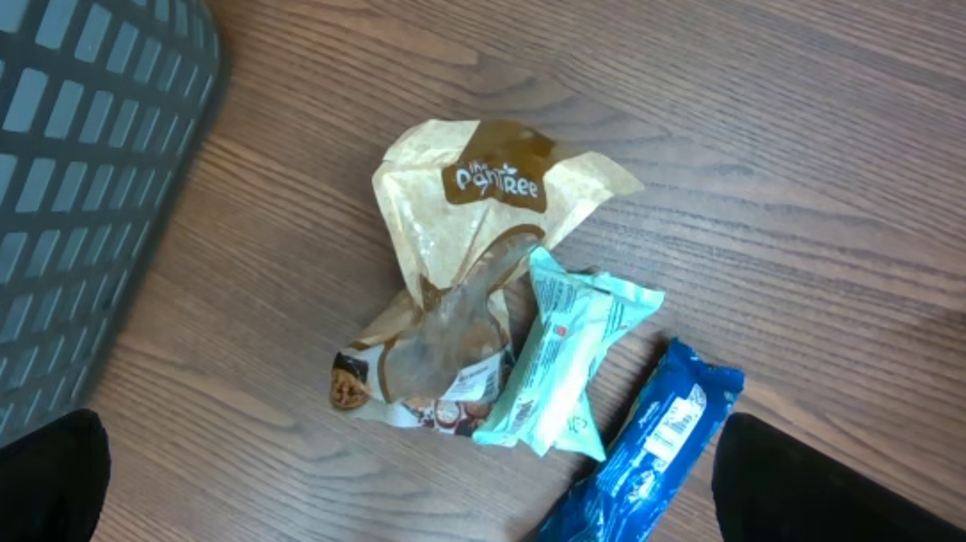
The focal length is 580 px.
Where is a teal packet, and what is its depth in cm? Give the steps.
Position in the image: (593, 304)
Edge pixels: (533, 449), (597, 274)
Size in pixels = sqrt((597 - 533)**2 + (449 - 274)**2) = 186 px
Actual size ~ 11.1 cm
Depth = focal length * actual size / size in pixels = 580 * 11.1 / 186 = 34.6 cm
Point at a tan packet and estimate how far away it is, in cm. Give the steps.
Position in the image: (486, 192)
Edge pixels: (349, 412), (538, 134)
Size in pixels = sqrt((538 - 349)**2 + (412 - 134)**2) = 336 px
Actual size ~ 18.4 cm
Depth = focal length * actual size / size in pixels = 580 * 18.4 / 336 = 31.8 cm
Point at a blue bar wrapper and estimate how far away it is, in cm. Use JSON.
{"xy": [602, 523], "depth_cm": 33.9}
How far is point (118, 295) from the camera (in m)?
0.38
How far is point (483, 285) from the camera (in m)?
0.33
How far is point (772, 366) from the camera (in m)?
0.36
